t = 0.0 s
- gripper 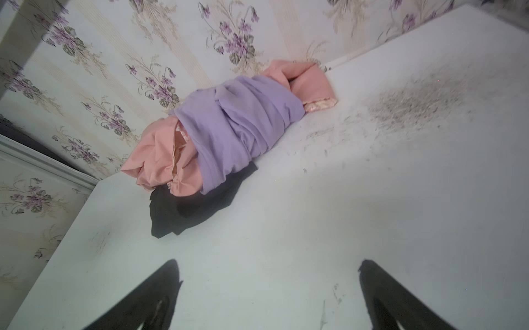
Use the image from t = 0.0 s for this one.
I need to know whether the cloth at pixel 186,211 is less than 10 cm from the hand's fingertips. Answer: No.
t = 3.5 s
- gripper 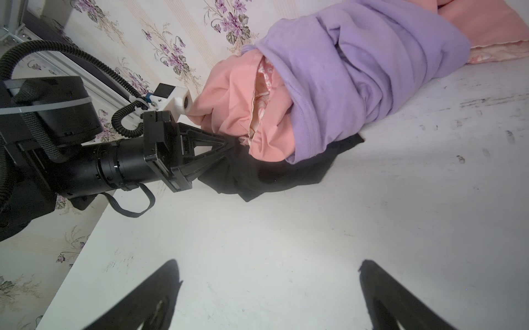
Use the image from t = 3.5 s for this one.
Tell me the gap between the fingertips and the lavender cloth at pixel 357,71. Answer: 19.8 cm.
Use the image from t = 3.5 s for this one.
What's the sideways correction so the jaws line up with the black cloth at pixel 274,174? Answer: 1.1 cm right.
